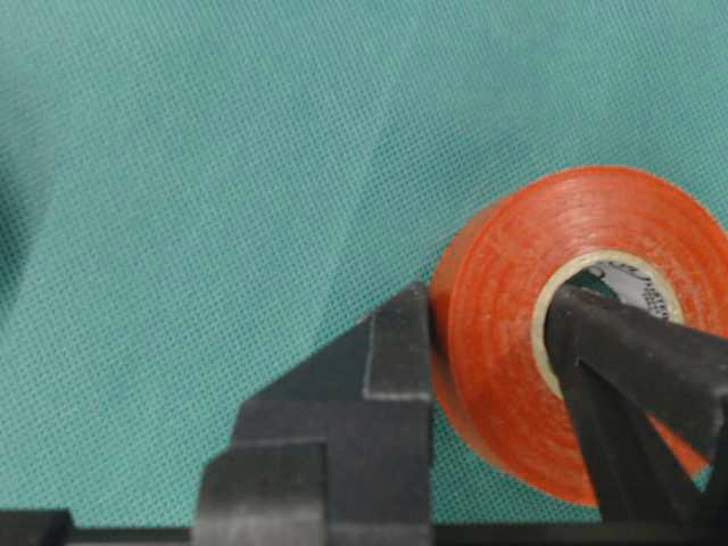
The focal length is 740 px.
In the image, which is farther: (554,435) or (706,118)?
(706,118)

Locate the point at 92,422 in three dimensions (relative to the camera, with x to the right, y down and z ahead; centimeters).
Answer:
(-5.6, 2.9, 15.6)

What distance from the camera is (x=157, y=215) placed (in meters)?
0.161

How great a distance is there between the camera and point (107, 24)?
0.162m

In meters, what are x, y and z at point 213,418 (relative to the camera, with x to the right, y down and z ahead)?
(-0.032, 0.029, 0.161)

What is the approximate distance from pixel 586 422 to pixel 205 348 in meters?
0.080

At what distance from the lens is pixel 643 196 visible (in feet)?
0.512

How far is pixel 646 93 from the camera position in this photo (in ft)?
0.619

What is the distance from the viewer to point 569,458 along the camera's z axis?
6.08 inches

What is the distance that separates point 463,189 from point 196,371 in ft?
0.246

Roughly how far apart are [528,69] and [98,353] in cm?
12.1

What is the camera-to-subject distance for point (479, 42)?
0.180 metres

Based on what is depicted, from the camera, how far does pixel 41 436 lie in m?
0.154

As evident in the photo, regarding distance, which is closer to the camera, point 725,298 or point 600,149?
point 725,298

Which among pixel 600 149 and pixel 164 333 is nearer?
pixel 164 333

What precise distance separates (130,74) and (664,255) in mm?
122

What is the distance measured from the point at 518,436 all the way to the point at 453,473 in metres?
0.025

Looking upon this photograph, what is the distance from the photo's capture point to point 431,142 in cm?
17.6

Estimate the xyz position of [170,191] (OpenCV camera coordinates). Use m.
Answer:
(-0.041, -0.020, 0.162)

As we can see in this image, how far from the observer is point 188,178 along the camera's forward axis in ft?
0.535
